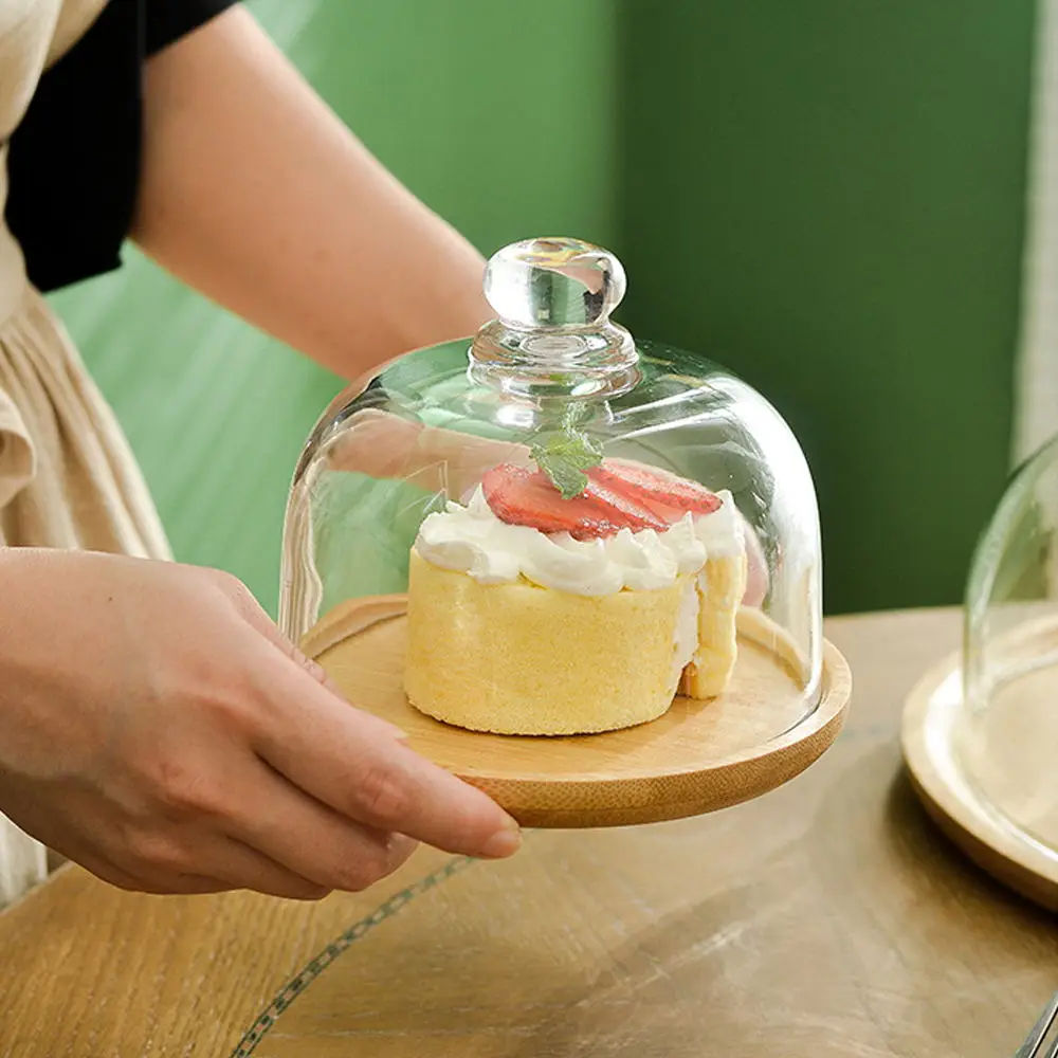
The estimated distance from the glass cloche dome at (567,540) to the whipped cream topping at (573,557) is 0.3 inches.
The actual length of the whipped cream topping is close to 3.8 inches.
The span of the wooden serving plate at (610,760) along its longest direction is 6.0 inches.
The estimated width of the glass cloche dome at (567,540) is 5.7 inches.
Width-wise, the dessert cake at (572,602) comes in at 4.0 inches.
